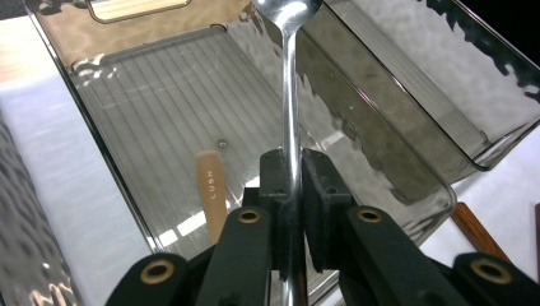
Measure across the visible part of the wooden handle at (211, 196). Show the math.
Physical span ≈ 1.8 cm
Endpoints: (201, 198), (226, 194)
Apparent span = √((226 − 201)² + (198 − 194)²) = 25 px
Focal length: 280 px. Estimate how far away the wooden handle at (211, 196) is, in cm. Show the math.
Depth = focal length × physical span / apparent span = 280 × 1.8 / 25 = 20.2 cm
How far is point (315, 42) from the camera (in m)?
0.20
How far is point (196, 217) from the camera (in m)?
0.20
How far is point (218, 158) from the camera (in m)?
0.21
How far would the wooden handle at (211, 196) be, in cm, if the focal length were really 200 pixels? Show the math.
Depth = focal length × physical span / apparent span = 200 × 1.8 / 25 = 14.4 cm
